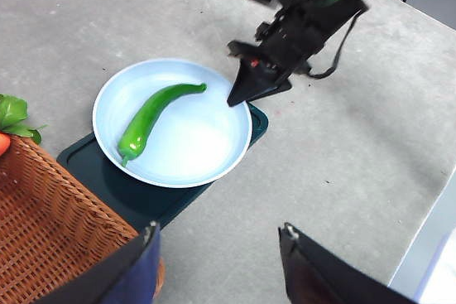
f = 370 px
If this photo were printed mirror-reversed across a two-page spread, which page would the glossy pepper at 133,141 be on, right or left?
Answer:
right
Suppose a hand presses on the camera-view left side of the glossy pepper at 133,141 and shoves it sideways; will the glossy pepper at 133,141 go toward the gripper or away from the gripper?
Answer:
toward the gripper
